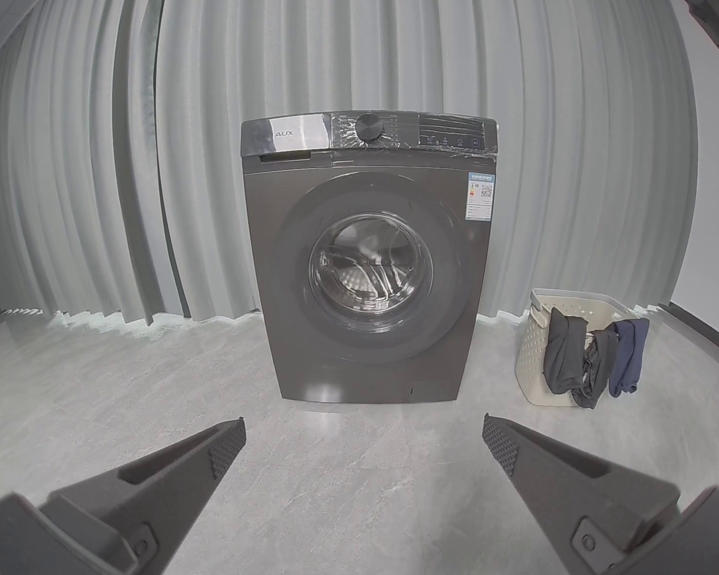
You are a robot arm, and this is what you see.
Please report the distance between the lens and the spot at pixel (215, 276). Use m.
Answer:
About 1.219 m
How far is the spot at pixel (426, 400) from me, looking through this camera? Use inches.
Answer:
About 30.4 in
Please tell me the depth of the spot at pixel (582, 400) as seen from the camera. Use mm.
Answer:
About 594 mm
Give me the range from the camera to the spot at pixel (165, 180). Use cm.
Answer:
About 98.2 cm
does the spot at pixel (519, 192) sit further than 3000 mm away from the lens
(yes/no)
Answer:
No
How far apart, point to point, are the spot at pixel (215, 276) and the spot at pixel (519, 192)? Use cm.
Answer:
About 155.1 cm
